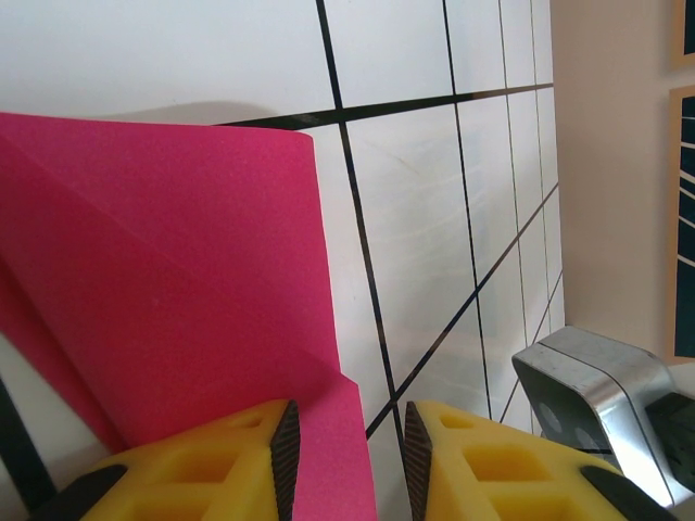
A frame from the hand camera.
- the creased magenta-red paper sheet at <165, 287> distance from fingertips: 5 cm
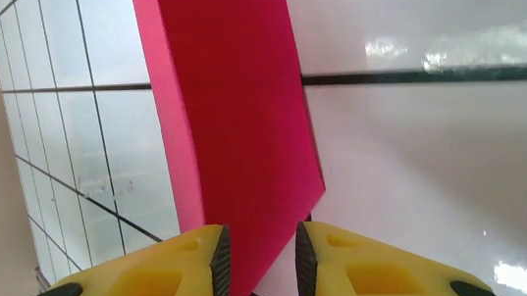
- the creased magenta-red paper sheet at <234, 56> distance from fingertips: 7 cm
